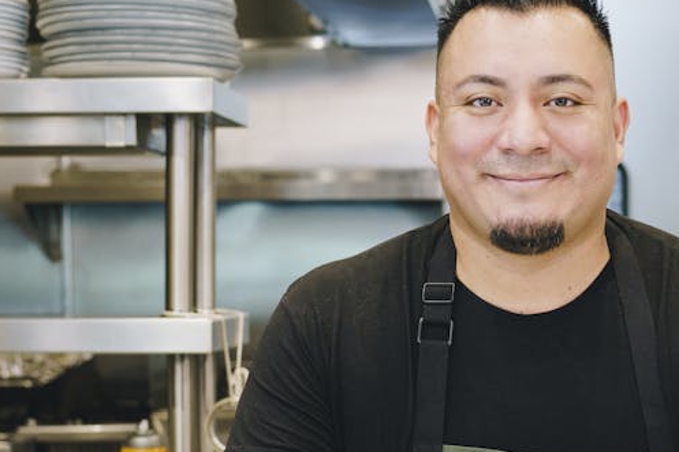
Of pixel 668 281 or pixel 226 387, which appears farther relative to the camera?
pixel 226 387

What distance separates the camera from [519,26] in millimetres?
1531

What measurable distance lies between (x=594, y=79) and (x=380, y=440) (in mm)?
523

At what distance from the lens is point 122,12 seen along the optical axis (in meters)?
2.15

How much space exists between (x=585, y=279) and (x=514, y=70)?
29 cm

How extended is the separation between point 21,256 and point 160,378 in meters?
0.64

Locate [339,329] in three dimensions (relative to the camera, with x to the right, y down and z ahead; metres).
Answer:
(0.00, 0.13, 1.61)

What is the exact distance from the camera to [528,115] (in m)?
1.51

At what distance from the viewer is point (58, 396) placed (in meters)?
3.88

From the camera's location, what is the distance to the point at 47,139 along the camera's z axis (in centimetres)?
211

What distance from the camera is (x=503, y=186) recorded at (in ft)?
4.98

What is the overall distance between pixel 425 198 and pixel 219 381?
83cm

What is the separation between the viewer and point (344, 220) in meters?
4.15

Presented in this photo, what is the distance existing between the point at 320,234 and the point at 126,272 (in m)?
0.64

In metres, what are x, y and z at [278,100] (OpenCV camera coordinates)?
(-0.19, -0.41, 4.26)

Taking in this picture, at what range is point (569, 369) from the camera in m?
1.57

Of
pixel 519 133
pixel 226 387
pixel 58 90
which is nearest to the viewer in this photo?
pixel 519 133

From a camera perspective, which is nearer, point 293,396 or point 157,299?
point 293,396

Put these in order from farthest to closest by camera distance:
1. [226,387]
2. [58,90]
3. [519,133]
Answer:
1. [226,387]
2. [58,90]
3. [519,133]

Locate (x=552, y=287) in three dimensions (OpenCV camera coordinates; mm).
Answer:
(273, 78, 1604)

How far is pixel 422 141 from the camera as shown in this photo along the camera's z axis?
4198 millimetres

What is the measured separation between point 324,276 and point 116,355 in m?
2.63

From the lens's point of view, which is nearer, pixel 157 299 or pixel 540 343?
pixel 540 343
